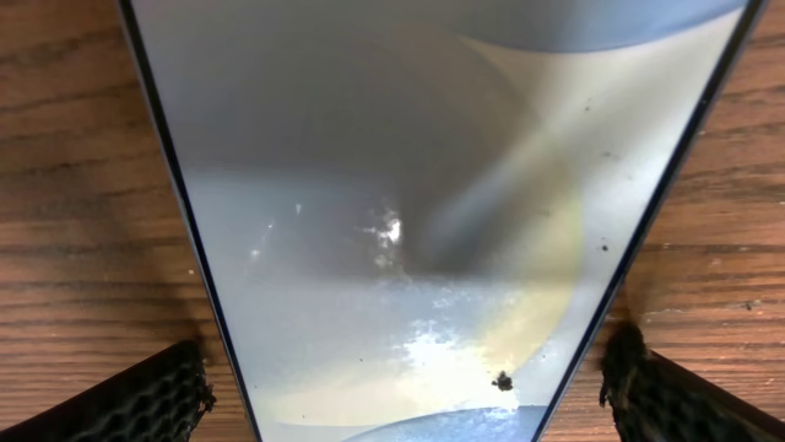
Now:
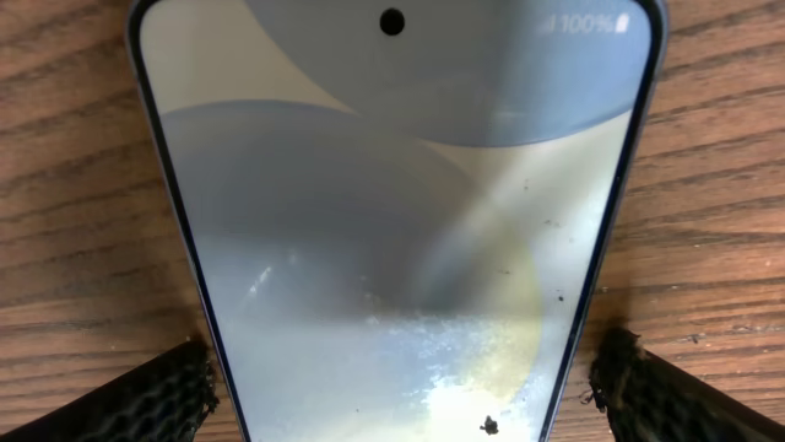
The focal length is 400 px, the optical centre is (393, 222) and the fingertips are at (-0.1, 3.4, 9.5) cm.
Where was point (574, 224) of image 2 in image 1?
[638, 158]
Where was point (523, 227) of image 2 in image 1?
[575, 160]
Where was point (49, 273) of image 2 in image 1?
[29, 187]
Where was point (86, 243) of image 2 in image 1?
[72, 154]
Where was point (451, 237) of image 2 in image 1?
[490, 169]
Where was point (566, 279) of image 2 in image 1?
[614, 225]
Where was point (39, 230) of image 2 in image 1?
[14, 133]
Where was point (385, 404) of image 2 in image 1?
[389, 354]
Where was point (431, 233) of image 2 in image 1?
[466, 164]
